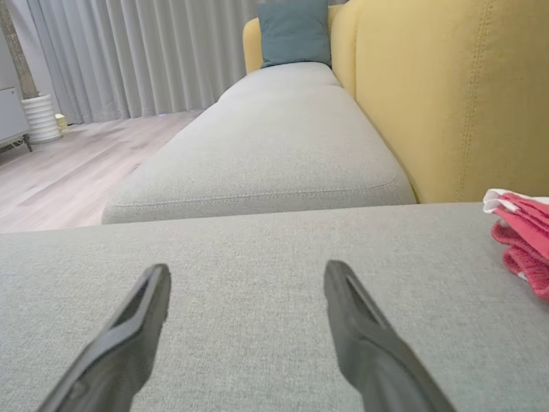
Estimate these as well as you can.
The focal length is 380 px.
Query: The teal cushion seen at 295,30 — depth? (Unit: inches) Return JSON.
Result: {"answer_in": 104.2}
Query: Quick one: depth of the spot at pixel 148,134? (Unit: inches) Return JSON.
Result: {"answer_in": 116.1}
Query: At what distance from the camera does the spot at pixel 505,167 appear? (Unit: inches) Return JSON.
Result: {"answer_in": 21.1}
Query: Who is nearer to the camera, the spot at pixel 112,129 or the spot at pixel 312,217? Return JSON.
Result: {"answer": "spot at pixel 312,217"}
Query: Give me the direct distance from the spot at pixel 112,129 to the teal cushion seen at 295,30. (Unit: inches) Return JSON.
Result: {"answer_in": 70.4}
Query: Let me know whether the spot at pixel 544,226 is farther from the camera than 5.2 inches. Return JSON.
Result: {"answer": true}
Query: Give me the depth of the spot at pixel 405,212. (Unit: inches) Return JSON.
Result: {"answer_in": 16.6}
